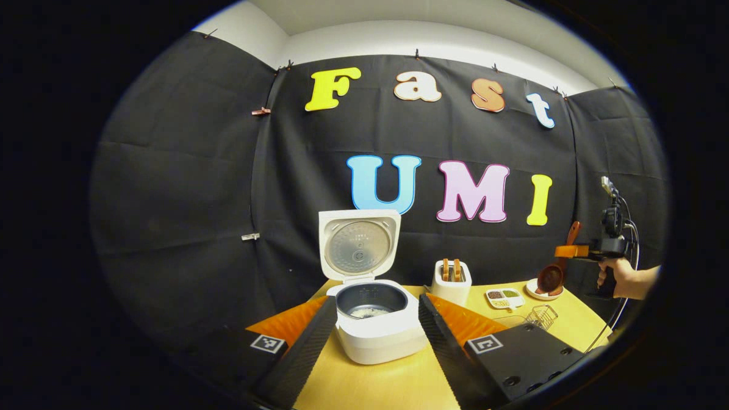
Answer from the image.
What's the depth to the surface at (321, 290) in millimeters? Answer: 747mm
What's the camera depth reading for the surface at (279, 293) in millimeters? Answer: 878mm
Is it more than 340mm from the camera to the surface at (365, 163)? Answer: yep
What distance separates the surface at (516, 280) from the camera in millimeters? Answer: 697mm
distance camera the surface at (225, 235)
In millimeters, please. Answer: 686mm
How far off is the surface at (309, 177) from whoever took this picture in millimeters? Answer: 874mm
